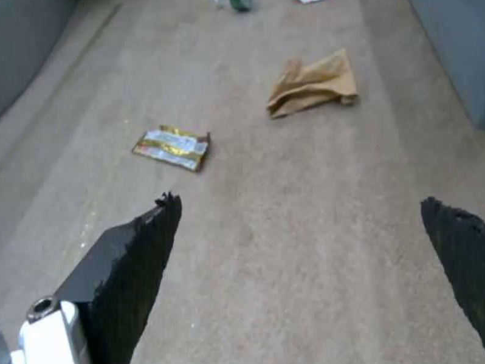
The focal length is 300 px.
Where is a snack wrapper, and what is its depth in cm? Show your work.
Pixel: (172, 147)
Edge pixels: (166, 162), (177, 128)
Apparent size = √((177 − 166)² + (162 − 128)²) = 36 px
Physical size ≈ 7.5 cm
Distance from the camera = focal length × physical size / apparent size = 300 × 7.5 / 36 = 62.5 cm
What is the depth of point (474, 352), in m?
0.326
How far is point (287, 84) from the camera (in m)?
0.592
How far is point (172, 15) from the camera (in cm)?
108.2
